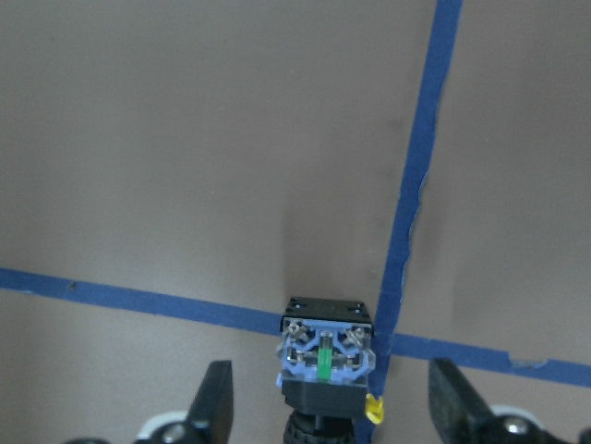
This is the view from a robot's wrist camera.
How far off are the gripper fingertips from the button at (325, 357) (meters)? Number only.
0.009

